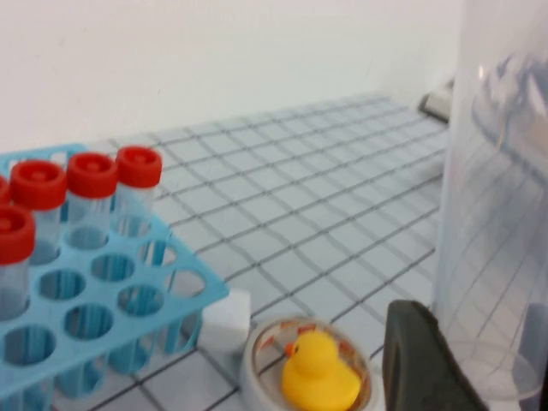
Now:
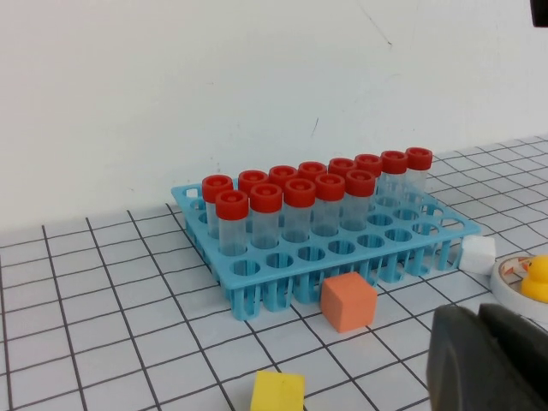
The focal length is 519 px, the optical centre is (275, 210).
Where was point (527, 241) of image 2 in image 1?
[295, 277]
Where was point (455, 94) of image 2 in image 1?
[217, 50]
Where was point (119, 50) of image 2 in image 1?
out of view
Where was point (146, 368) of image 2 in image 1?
out of view
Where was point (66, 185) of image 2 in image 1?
out of view
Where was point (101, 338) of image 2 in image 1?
out of view
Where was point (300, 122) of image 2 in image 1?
out of view
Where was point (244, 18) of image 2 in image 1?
out of view
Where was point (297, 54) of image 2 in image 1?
out of view
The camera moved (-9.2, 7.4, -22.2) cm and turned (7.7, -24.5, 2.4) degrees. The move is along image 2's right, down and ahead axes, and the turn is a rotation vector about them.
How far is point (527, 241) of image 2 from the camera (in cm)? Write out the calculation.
Same point in image 1: (295, 277)
Lens distortion: small
With the camera's turn undone = (295, 277) rotated by (-7.7, 24.5, -2.4) degrees = (546, 357)
Shift in y = 357 - 241 = 116 px
Pixels from centre = 357 - 210 = 147 px
Depth = (focal length × move down - pixels from centre × move ahead) / shift = (519 × 7.4 - 147 × (-22.2)) / 116 = (3840.6 - (-3263.4)) / 116 = 7104 / 116 = 61.2 cm
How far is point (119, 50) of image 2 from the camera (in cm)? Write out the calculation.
Same point in image 1: out of view, so can't triangulate
Depth by eye ≈ 53.4 cm
